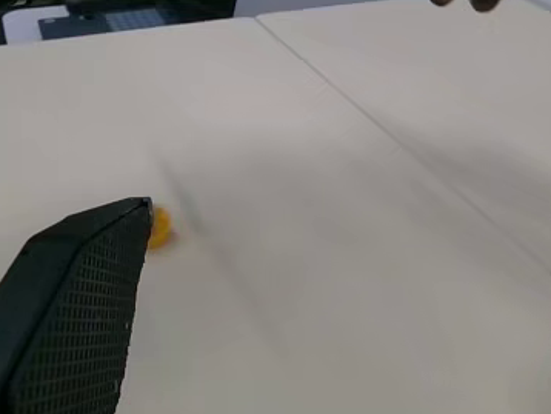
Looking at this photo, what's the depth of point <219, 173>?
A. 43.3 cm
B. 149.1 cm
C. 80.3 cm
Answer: A
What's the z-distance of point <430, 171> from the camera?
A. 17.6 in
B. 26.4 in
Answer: A
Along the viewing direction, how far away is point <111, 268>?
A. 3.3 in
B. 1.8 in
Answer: A
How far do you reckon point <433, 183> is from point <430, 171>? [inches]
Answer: 0.6 in
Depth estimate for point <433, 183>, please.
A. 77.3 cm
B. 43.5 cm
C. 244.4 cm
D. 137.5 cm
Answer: B
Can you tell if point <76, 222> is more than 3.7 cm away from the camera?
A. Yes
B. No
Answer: A
